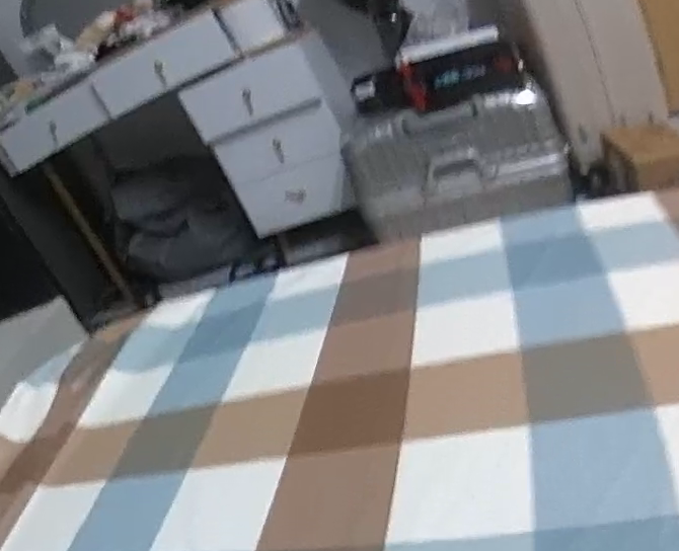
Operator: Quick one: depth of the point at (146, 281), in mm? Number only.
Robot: 1981
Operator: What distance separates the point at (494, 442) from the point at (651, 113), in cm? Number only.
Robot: 139.5
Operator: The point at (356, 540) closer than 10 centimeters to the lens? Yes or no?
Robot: no
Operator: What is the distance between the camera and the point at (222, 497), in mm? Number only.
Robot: 309
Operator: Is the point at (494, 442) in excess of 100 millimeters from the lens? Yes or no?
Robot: yes
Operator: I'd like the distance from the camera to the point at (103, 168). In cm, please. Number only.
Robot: 211.1
